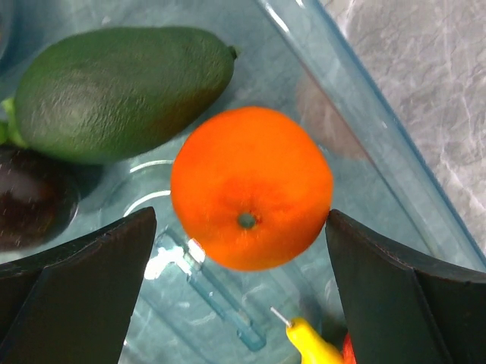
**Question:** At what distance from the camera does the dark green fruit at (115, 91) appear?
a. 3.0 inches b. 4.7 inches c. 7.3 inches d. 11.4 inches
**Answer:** b. 4.7 inches

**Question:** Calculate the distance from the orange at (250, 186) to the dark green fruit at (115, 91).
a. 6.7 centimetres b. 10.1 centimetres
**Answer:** a. 6.7 centimetres

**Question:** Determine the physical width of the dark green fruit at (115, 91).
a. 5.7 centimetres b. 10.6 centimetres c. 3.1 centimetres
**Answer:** a. 5.7 centimetres

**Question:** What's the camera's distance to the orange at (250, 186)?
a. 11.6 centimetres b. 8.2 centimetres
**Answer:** a. 11.6 centimetres

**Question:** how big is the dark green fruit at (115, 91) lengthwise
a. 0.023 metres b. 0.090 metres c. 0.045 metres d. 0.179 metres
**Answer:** b. 0.090 metres

